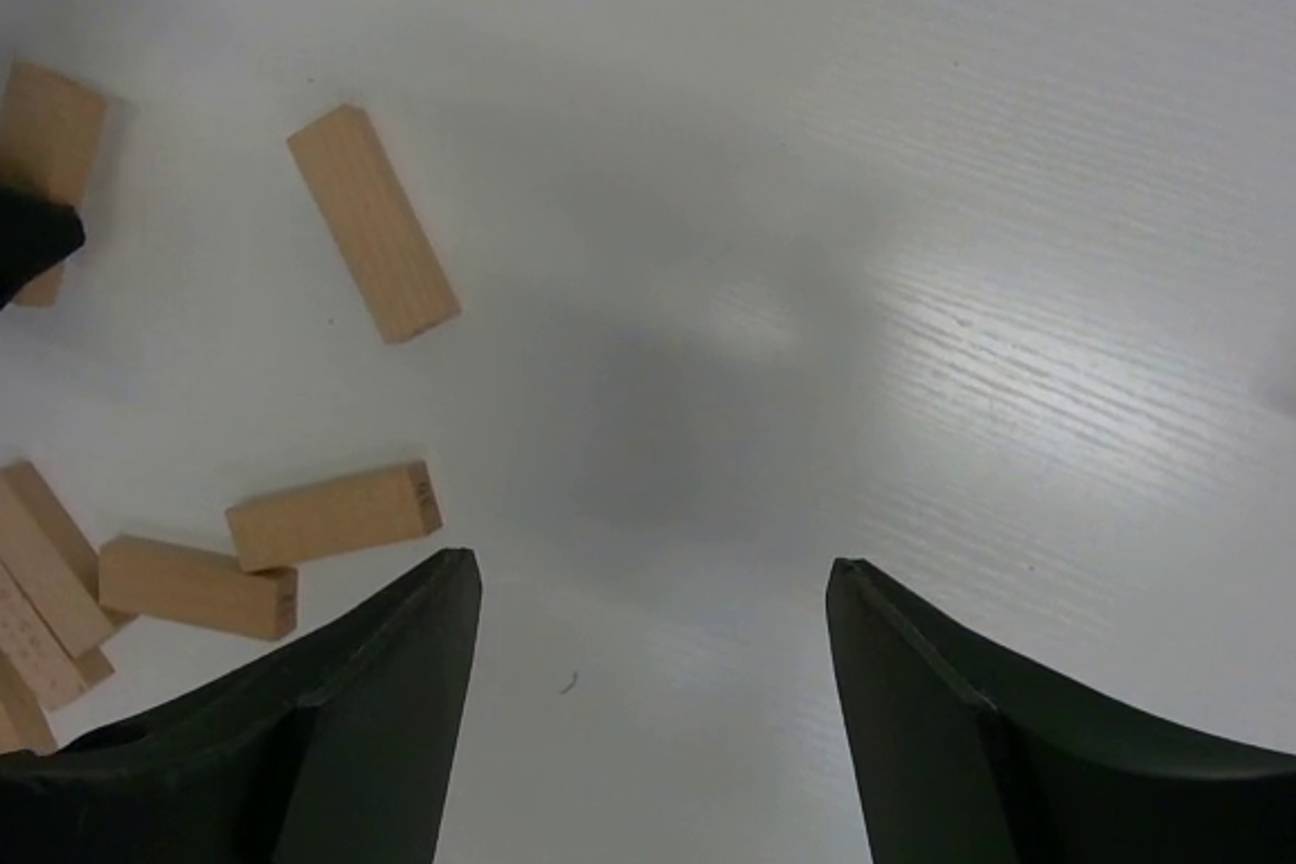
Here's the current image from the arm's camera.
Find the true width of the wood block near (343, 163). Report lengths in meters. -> 0.027 m
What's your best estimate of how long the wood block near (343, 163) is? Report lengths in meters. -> 0.075 m
